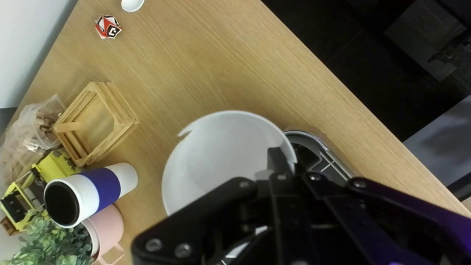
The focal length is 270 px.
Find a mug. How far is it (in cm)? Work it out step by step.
Location: (79, 194)
Edges: (86, 170), (97, 212)
Apparent size = sqrt((97 - 86)^2 + (212 - 170)^2) = 43 px
Real size ≈ 7.9 cm
Depth = focal length * real size / apparent size = 270 * 7.9 / 43 = 49.6 cm
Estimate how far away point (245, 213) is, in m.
0.121
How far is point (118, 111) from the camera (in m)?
0.546
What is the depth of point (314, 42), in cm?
119.6
